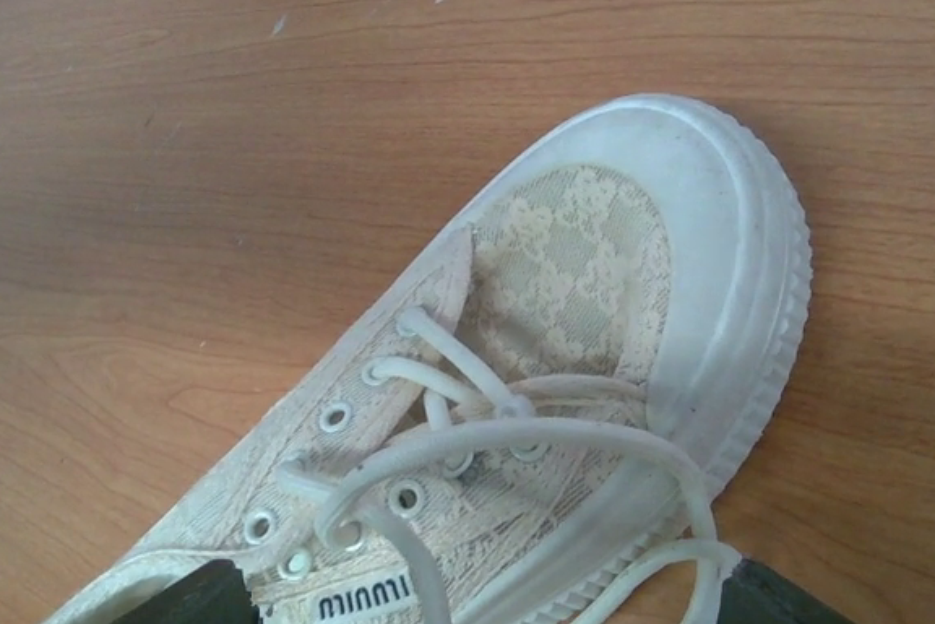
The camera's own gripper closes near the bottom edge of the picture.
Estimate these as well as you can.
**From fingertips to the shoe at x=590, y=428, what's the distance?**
38 mm away.

